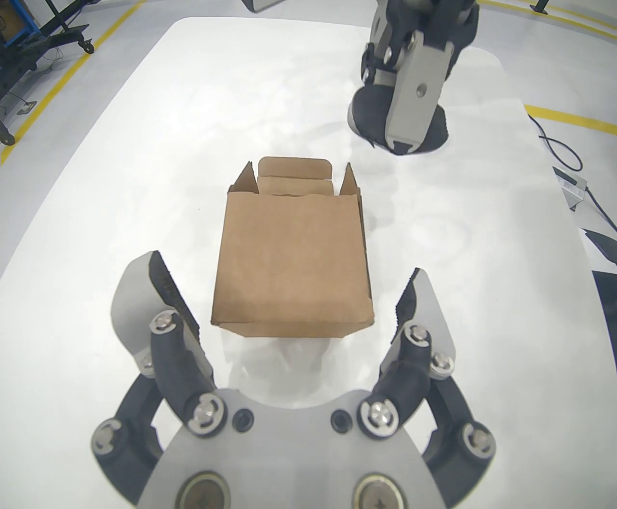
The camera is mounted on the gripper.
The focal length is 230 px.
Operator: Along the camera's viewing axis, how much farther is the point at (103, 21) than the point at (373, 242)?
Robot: Approximately 1616 mm
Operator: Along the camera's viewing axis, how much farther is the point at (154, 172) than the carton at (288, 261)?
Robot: Approximately 127 mm
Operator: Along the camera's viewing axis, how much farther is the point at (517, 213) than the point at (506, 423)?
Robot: Approximately 77 mm
